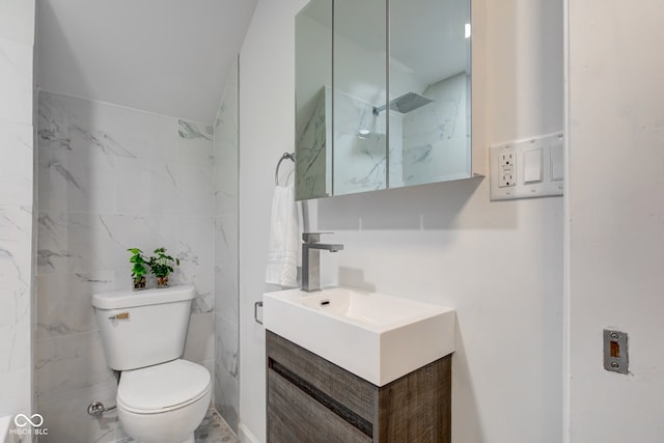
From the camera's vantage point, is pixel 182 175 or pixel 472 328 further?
pixel 182 175

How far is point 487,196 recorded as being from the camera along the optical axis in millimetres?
800

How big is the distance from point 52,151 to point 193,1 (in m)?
1.09

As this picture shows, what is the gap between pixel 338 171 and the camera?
120 cm

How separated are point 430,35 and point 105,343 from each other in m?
2.09

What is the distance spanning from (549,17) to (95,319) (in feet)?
7.66

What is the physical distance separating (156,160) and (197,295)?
0.91 metres

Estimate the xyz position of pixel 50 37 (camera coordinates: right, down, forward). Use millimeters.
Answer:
(-1364, -889, 1549)

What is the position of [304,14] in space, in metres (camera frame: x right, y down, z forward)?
(-0.11, -0.86, 1.32)

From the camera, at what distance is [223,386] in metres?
2.06

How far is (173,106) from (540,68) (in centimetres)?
199

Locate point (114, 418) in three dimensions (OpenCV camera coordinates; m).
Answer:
(-1.25, 1.13, 1.84)

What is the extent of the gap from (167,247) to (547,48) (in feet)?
6.88

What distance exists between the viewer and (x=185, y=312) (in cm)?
192

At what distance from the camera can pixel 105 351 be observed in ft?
5.84

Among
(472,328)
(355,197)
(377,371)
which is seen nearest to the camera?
(377,371)

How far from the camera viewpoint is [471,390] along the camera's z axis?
83 cm

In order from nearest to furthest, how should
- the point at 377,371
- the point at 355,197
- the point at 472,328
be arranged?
the point at 377,371, the point at 472,328, the point at 355,197

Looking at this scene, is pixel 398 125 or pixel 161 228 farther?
pixel 161 228

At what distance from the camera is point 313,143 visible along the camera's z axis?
4.27 feet

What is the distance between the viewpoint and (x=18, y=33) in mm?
1279

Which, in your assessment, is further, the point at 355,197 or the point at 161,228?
the point at 161,228

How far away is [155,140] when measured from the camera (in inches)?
79.4
